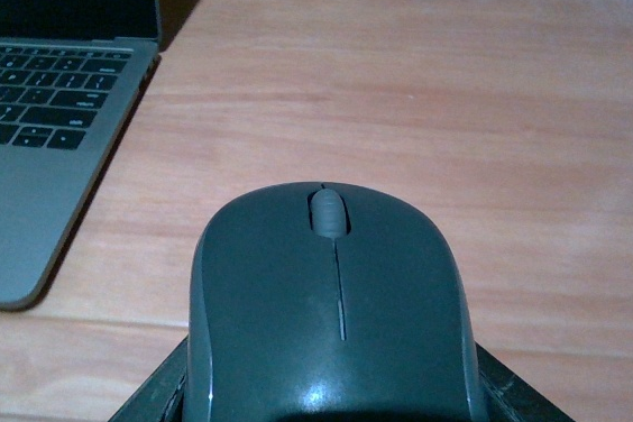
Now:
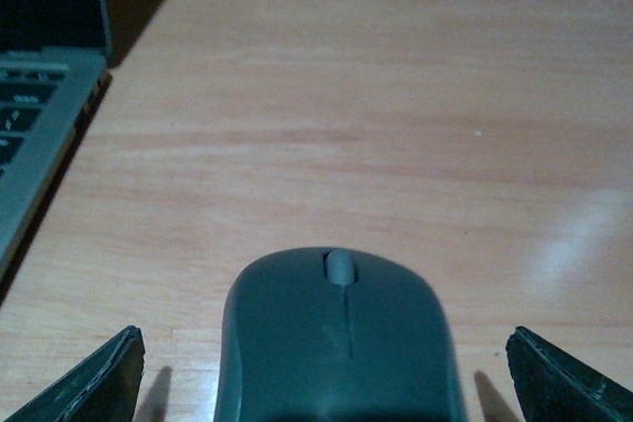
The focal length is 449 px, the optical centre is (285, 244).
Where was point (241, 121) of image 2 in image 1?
[248, 87]
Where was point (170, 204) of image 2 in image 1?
[199, 135]
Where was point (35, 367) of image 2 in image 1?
[124, 210]
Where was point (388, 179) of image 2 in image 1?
[342, 124]
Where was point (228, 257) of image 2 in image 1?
[234, 164]
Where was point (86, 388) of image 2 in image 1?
on the gripper
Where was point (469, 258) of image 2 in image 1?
[386, 170]
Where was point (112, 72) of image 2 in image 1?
[161, 54]
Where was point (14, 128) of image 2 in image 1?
[101, 87]
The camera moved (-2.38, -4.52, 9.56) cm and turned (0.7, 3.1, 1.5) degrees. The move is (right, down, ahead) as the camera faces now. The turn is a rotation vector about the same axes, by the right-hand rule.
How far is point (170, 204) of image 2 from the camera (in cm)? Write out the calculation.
Same point in image 1: (199, 135)
Lens distortion: small
Corrected for the turn = (199, 135) rotated by (-0.7, -3.1, -1.5) degrees = (171, 142)
Disparity in y = 142 − 204 = -62 px
Pixels from centre = 142 − 244 = -102 px
Depth = (focal length × move down − pixels from centre × move ahead) ÷ disparity = (449 × (-4.52) − (-102) × 9.56) ÷ (-62) = (-2029.48 − (-975.12)) ÷ (-62) = -1054.36 ÷ (-62) = 17.0 cm
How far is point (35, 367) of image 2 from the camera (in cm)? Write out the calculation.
Same point in image 1: (124, 210)
Lens distortion: small
Corrected for the turn = (124, 210) rotated by (-0.7, -3.1, -1.5) degrees = (95, 219)
Disparity in y = 219 − 367 = -148 px
Pixels from centre = 219 − 244 = -25 px
Depth = (focal length × move down − pixels from centre × move ahead) ÷ disparity = (449 × (-4.52) − (-25) × 9.56) ÷ (-148) = (-2029.48 − (-239)) ÷ (-148) = -1790.48 ÷ (-148) = 12.1 cm
